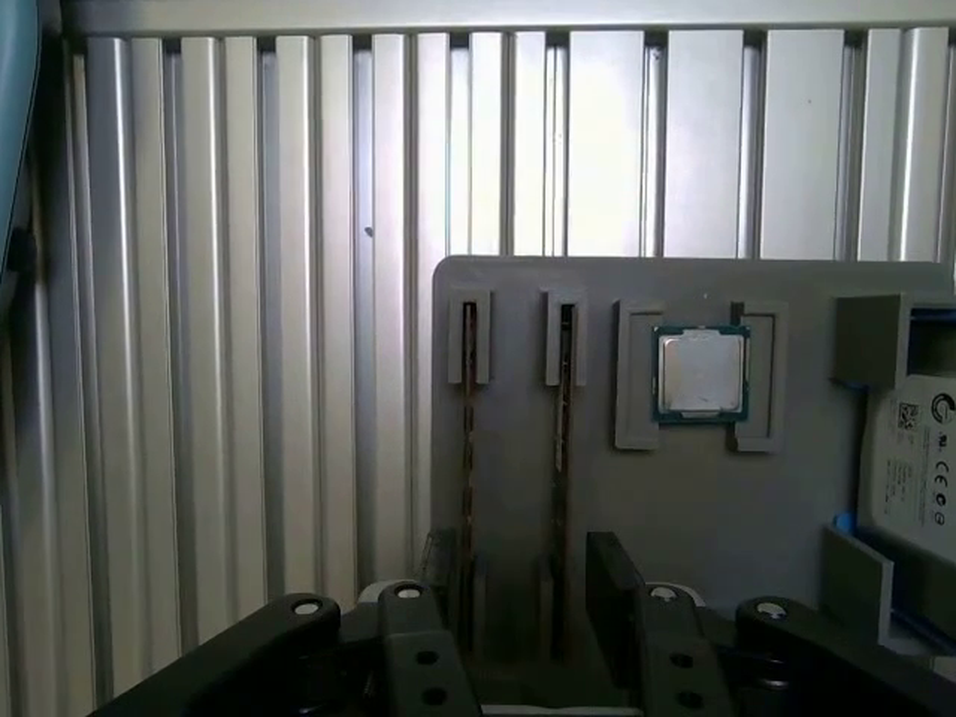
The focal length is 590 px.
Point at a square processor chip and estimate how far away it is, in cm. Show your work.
Pixel: (698, 359)
Endpoints: (701, 326), (701, 421)
Apparent span = 421 - 326 = 95 px
Real span ≈ 3.7 cm
Distance = focal length × real span / apparent span = 590 × 3.7 / 95 = 23.0 cm
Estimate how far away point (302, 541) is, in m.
0.253
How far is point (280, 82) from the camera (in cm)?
24.1
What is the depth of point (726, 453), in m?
0.238
